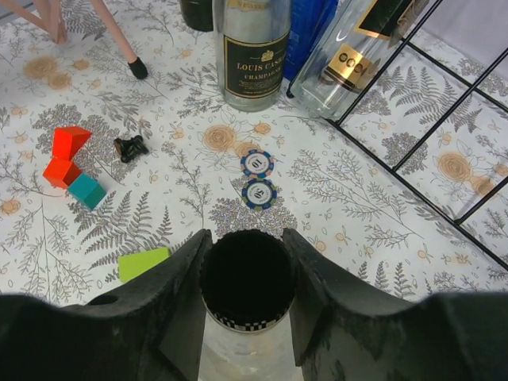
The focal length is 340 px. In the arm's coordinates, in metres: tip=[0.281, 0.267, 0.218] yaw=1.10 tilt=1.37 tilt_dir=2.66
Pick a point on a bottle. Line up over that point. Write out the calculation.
Bottle: at (251, 20)
Going straight down, the gripper lands at: (246, 316)
Offset right in the picture ≈ 0.005 m
Offset up in the picture ≈ 0.246 m
Picture right, in the arm's axes = (cos(yaw), sin(yaw)) = (cos(1.10), sin(1.10)) = (0.454, 0.891)
Picture up, in the arm's axes = (-sin(yaw), cos(yaw)) = (-0.891, 0.454)
Move = offset right · picture right + offset up · picture up = 0.005 · (0.454, 0.891) + 0.246 · (-0.891, 0.454) = (-0.217, 0.116) m
New position = tip + move = (0.281, 0.267) + (-0.217, 0.116) = (0.064, 0.383) m
Length of the move = √((-0.217)² + 0.116²) = 0.246 m
Already lined up (within 0.02 m)? 0.246 ≥ 0.02, so no
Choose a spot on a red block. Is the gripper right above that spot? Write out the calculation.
Red block: at (71, 136)
Going straight down, the gripper lands at: (246, 316)
Offset right in the picture ≈ -0.204 m
Offset up in the picture ≈ 0.194 m
Picture right, in the arm's axes = (cos(yaw), sin(yaw)) = (cos(1.10), sin(1.10)) = (0.454, 0.891)
Picture up, in the arm's axes = (-sin(yaw), cos(yaw)) = (-0.891, 0.454)
Move = offset right · picture right + offset up · picture up = -0.204 · (0.454, 0.891) + 0.194 · (-0.891, 0.454) = (-0.265, -0.094) m
New position = tip + move = (0.281, 0.267) + (-0.265, -0.094) = (0.016, 0.173) m
Length of the move = √((-0.265)² + (-0.094)²) = 0.281 m
Lined up (within 0.02 m)? 0.281 ≥ 0.02, so no
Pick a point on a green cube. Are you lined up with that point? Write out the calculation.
Green cube: at (136, 262)
Going straight down, the gripper lands at: (246, 316)
Offset right in the picture ≈ -0.109 m
Offset up in the picture ≈ 0.049 m
Picture right, in the arm's axes = (cos(yaw), sin(yaw)) = (cos(1.10), sin(1.10)) = (0.454, 0.891)
Picture up, in the arm's axes = (-sin(yaw), cos(yaw)) = (-0.891, 0.454)
Move = offset right · picture right + offset up · picture up = -0.109 · (0.454, 0.891) + 0.049 · (-0.891, 0.454) = (-0.093, -0.075) m
New position = tip + move = (0.281, 0.267) + (-0.093, -0.075) = (0.188, 0.192) m
Length of the move = √((-0.093)² + (-0.075)²) = 0.119 m
Lined up (within 0.02 m)? 0.119 ≥ 0.02, so no
